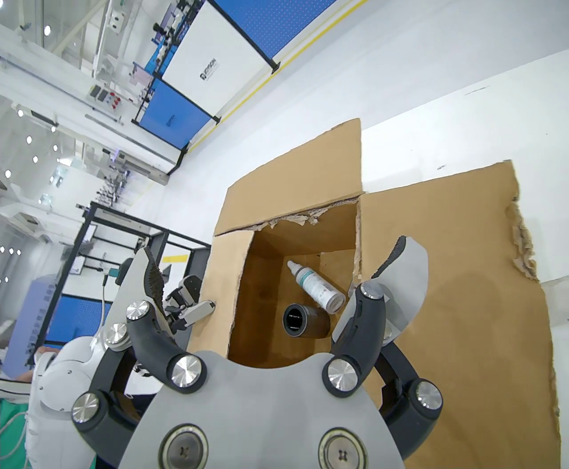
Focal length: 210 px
Please report how much more distance separates the camera from the point at (419, 61) than from the point at (67, 396). (in metres) -> 0.98 m.
what is distance of the dark jar at (306, 319) to the camera
(in metres) -> 0.34 m.
the depth at the white bottle at (315, 284)? (in metres) -> 0.38 m.
